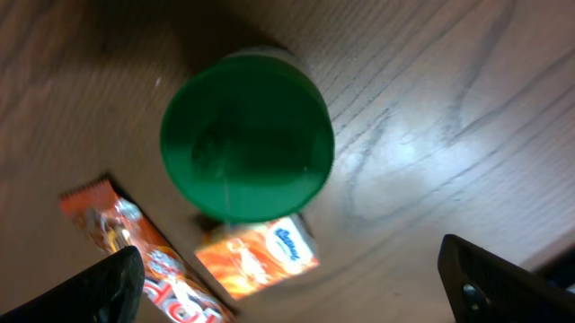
Depth reading at point (x=75, y=266)?
A: 46.4 centimeters
B: 13.1 centimeters
C: 24.7 centimeters
C
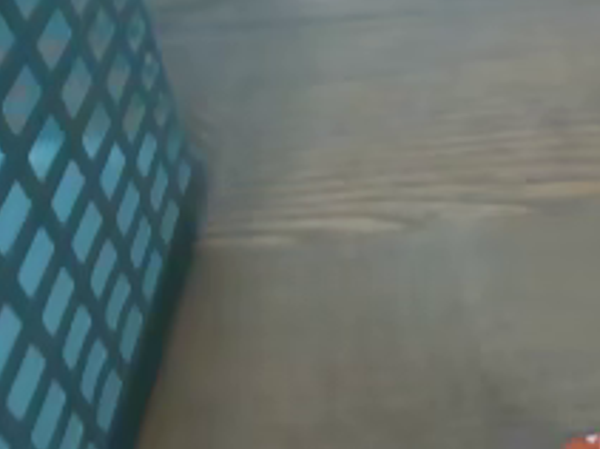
Depth reading at point (x=129, y=123)?
A: 30.0 centimeters
B: 43.2 centimeters
C: 90.1 centimeters
D: 62.4 centimeters
B
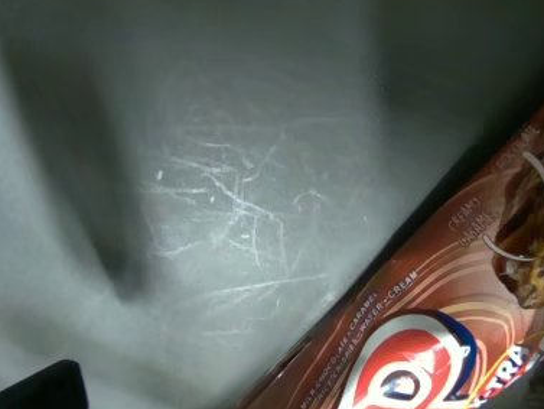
Depth reading at point (x=204, y=187)?
A: 9.8 centimeters
B: 21.0 centimeters
A
